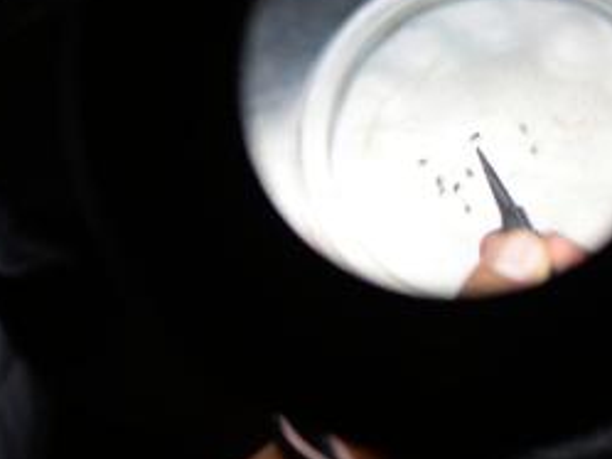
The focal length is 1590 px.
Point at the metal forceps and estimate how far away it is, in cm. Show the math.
Pixel: (505, 200)
Endpoints: (478, 148), (524, 229)
Apparent span = √((524 − 478)² + (229 − 148)²) = 93 px
True span ≈ 2.3 cm
Depth = focal length × true span ÷ apparent span = 1590 × 2.3 ÷ 93 = 39.3 cm
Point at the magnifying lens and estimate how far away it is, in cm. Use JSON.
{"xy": [458, 72], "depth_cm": 41.1}
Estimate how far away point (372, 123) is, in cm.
41.4
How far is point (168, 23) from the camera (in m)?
0.329
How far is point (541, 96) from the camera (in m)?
0.402
